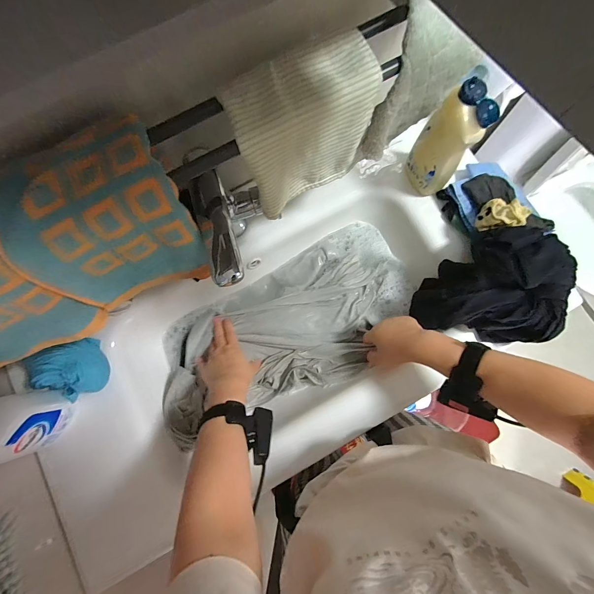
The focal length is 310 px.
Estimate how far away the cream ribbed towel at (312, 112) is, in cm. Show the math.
Opposite edges: (234, 139), (383, 82)
Physical span ≈ 19.1 cm
Span in pixels = sqrt((383 - 234)^2 + (139 - 82)^2) = 160 px
Depth = focal length * physical span / span in pixels = 310 * 19.1 / 160 = 37.0 cm
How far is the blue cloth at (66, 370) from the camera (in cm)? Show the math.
Opposite edges: (28, 385), (107, 359)
Physical span ≈ 13.4 cm
Span in pixels = sqrt((107 - 28)^2 + (385 - 359)^2) = 83 px
Depth = focal length * physical span / span in pixels = 310 * 13.4 / 83 = 50.0 cm
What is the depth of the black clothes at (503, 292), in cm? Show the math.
Opposite edges: (419, 286), (575, 286)
Physical span ≈ 24.9 cm
Span in pixels = 575 - 419 = 156 px
Depth = focal length * physical span / span in pixels = 310 * 24.9 / 156 = 49.5 cm
